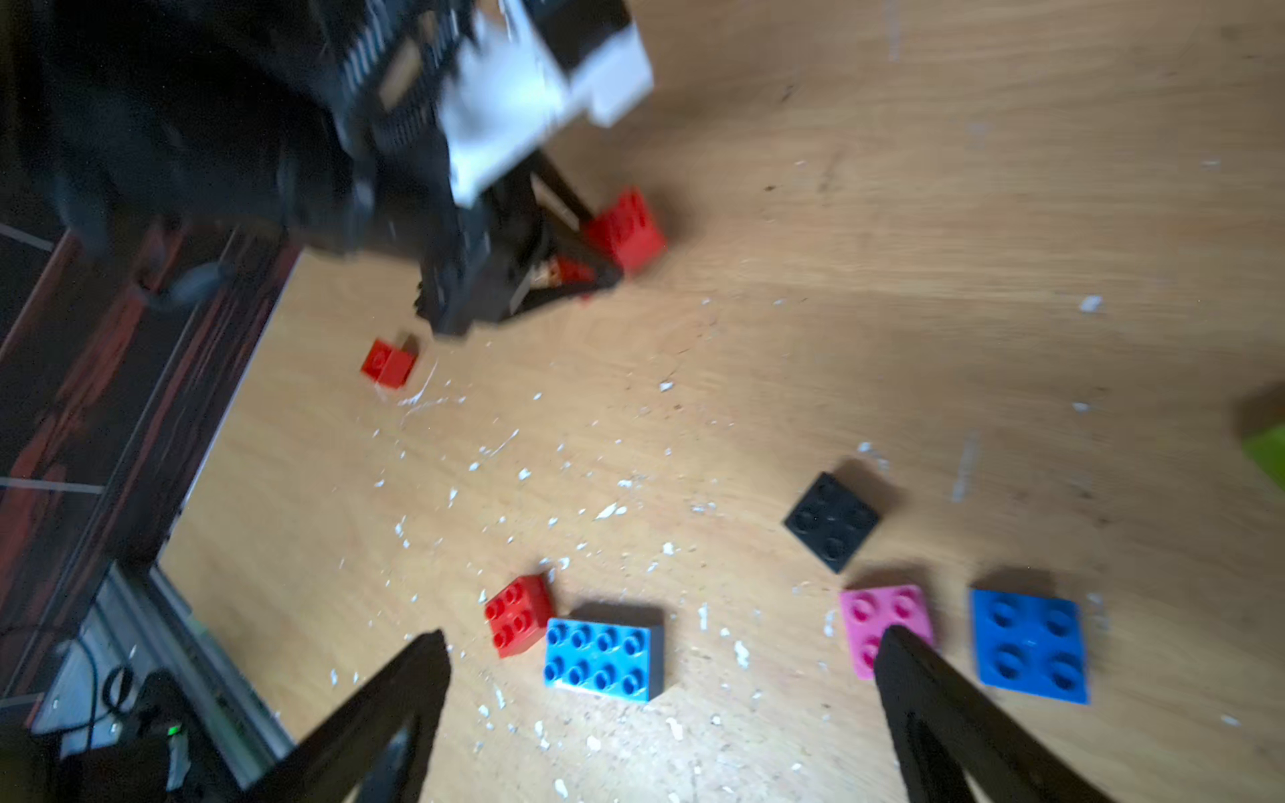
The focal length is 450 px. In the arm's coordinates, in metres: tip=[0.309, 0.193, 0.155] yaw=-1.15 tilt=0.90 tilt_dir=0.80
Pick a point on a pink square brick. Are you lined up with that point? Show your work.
Pink square brick: at (879, 612)
Where the gripper would land if it went straight down: (780, 612)
Error right in the picture ≈ 0.044 m
Error up in the picture ≈ 0.002 m
Picture right, in the arm's axes = (cos(yaw), sin(yaw)) = (cos(-1.15), sin(-1.15)) = (0.408, -0.913)
Picture up, in the arm's axes = (-sin(yaw), cos(yaw)) = (0.913, 0.408)
Move = error right × picture right + error up × picture up = 0.044 × (0.408, -0.913) + 0.002 × (0.913, 0.408) = (0.020, -0.039) m
Goal = tip + move = (0.309, 0.193) + (0.020, -0.039) = (0.329, 0.154) m
Length of the move = √(0.020² + (-0.039)²) = 0.044 m
Lined up (within 0.02 m)? 0.044 ≥ 0.02, so no
